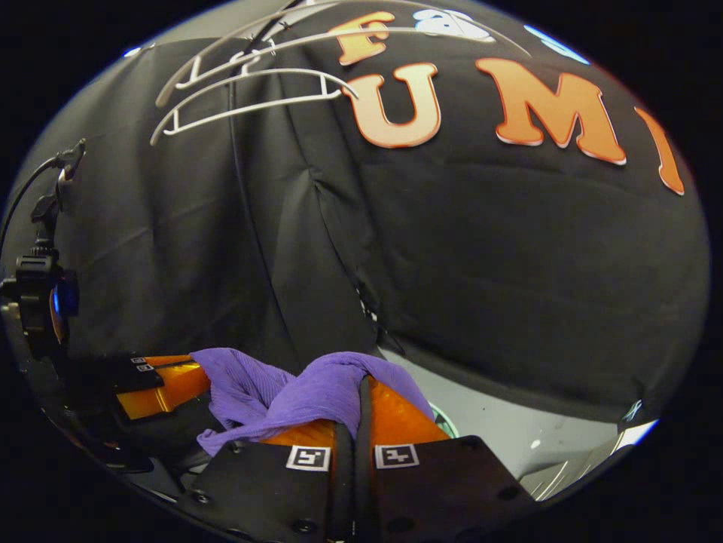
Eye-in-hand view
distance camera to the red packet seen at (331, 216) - Not in view
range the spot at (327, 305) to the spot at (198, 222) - 60 centimetres
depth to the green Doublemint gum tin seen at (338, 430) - Not in frame
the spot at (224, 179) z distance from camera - 63 centimetres
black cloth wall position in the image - (505, 249)
